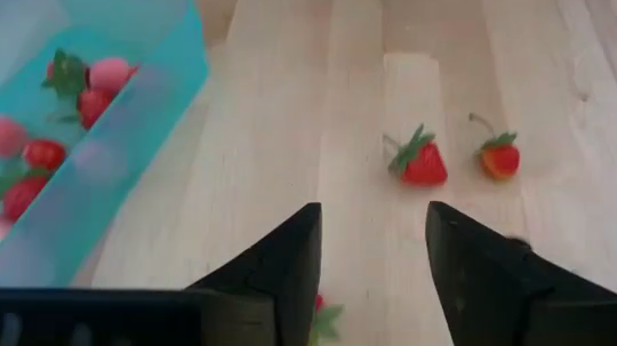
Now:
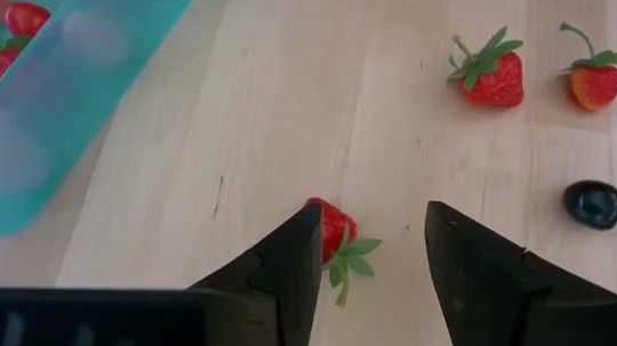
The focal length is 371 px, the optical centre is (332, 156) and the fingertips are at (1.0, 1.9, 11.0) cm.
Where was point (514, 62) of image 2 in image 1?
[432, 150]
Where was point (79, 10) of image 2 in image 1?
[92, 144]
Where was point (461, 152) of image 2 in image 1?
[405, 225]
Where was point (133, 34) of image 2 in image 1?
[131, 156]
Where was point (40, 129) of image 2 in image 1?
[53, 244]
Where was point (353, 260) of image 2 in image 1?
[322, 327]
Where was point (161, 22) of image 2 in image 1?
[154, 142]
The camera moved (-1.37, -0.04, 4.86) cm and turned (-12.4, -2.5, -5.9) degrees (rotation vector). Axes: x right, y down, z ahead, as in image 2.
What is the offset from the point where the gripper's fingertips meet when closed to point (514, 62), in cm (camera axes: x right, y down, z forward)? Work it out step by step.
Same point in image 1: (432, 150)
Lens distortion: small
Without the rotation = (432, 150) rotated by (12.4, 2.5, 5.9) degrees = (457, 79)
Disparity in x = 457 - 514 = -57 px
Pixels from centre = 457 - 332 = 125 px
Depth = (focal length * move right - pixels from centre * move ahead) / disparity = (371 * (-1.37) - 125 * 4.86) / (-57) = (-508.27 - 607.5) / (-57) = -1115.77 / (-57) = 19.6 cm
Right of the camera = (x - centre x) * depth / focal length = (514 - 332) * 19.6 / 371 = 9.6 cm
Down from the camera = (y - centre y) * depth / focal length = (62 - 156) * 19.6 / 371 = -5.0 cm
From the fingertips = (right, down, depth) - fingertips = (9.6, -5.0, 19.6) - (1.0, 1.9, 11.0) = (8.6, -6.9, 8.6) cm
If I closed now, would that point be between the fingertips? no
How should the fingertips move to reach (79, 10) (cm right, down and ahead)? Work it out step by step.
Same point in image 1: (92, 144)
Lens distortion: small
Without the rotation = (92, 144) rotated by (12.4, 2.5, 5.9) degrees = (113, 39)
Disparity in x = 113 - 79 = 34 px
Pixels from centre = 113 - 332 = -219 px
Depth = (focal length * move right - pixels from centre * move ahead) / disparity = (371 * (-1.37) - (-219) * 4.86) / 34 = (-508.27 - (-1064.34)) / 34 = 556.07 / 34 = 16.4 cm
Right of the camera ~ -11.3 cm
Down from the camera ~ -6.6 cm
From the fingertips = (right, down, depth) - fingertips = (-11.3, -6.6, 16.4) - (1.0, 1.9, 11.0) = (-12.3, -8.5, 5.4) cm
If I closed now, would that point be between the fingertips? no
